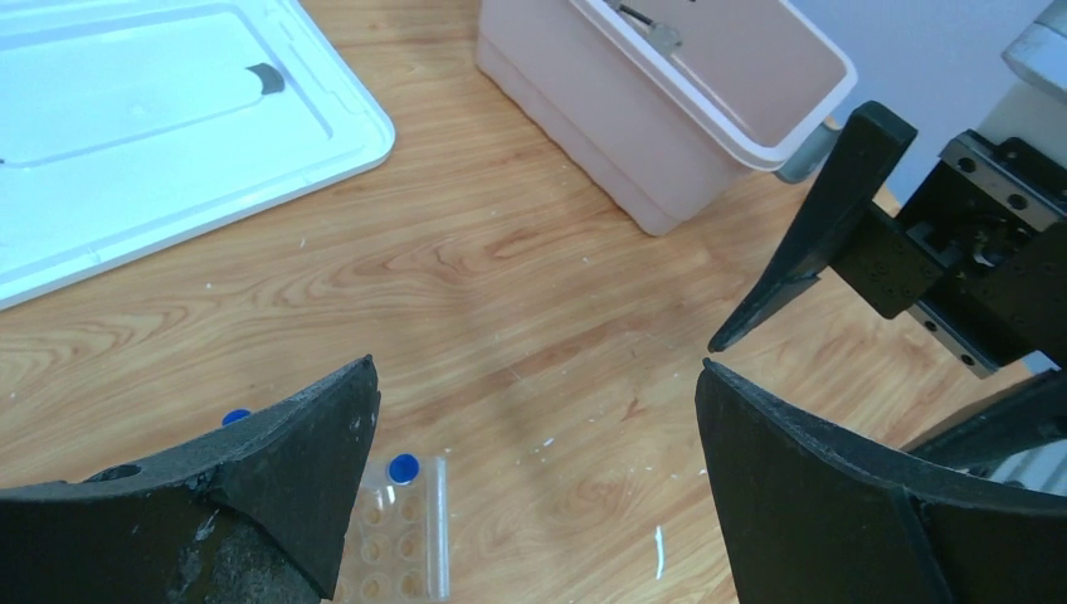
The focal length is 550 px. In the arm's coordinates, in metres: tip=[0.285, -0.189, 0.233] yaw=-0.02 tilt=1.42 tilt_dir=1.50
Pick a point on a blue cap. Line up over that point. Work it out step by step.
Blue cap: at (405, 464)
Spot straight below the gripper: (414, 504)
Error right in the picture ~ -0.018 m
Error up in the picture ~ 0.003 m
Picture right, in the arm's axes = (cos(yaw), sin(yaw)) = (cos(-0.02), sin(-0.02)) = (1.000, -0.020)
Picture up, in the arm's axes = (-sin(yaw), cos(yaw)) = (0.020, 1.000)
Move = error right * picture right + error up * picture up = -0.018 * (1.000, -0.020) + 0.003 * (0.020, 1.000) = (-0.018, 0.003) m
Goal = tip + move = (0.285, -0.189) + (-0.018, 0.003) = (0.267, -0.186) m
Length of the move = sqrt((-0.018)**2 + 0.003**2) = 0.018 m
Lined up to begin with (within 0.02 m)? 0.018 < 0.02, so yes
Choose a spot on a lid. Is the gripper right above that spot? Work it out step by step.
Lid: at (190, 112)
Spot straight below the gripper: (414, 504)
Error right in the picture ~ -0.193 m
Error up in the picture ~ 0.249 m
Picture right, in the arm's axes = (cos(yaw), sin(yaw)) = (cos(-0.02), sin(-0.02)) = (1.000, -0.020)
Picture up, in the arm's axes = (-sin(yaw), cos(yaw)) = (0.020, 1.000)
Move = error right * picture right + error up * picture up = -0.193 * (1.000, -0.020) + 0.249 * (0.020, 1.000) = (-0.188, 0.253) m
Goal = tip + move = (0.285, -0.189) + (-0.188, 0.253) = (0.097, 0.064) m
Length of the move = sqrt((-0.188)**2 + 0.253**2) = 0.315 m
Lined up (within 0.02 m)? 0.315 >= 0.02, so no
